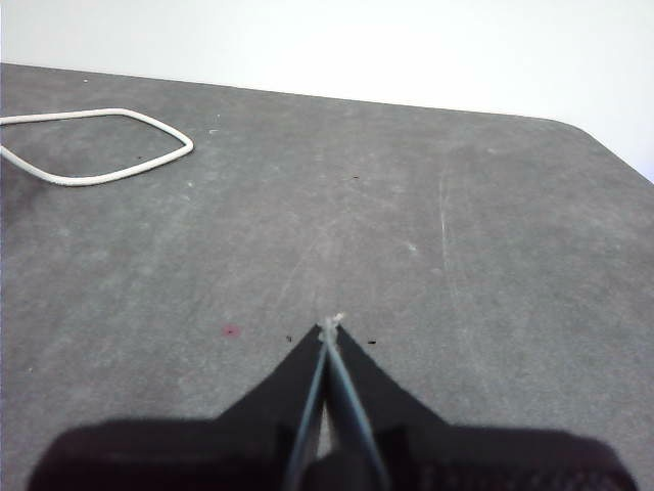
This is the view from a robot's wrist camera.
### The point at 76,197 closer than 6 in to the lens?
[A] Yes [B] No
[B]

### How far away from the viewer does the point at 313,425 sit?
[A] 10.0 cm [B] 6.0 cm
[A]

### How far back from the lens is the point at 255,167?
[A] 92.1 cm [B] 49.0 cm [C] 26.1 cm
[B]

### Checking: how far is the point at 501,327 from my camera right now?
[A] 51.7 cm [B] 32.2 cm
[B]

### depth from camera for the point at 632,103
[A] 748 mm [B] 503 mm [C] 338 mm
[A]

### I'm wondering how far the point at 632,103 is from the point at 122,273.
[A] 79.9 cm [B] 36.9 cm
[A]

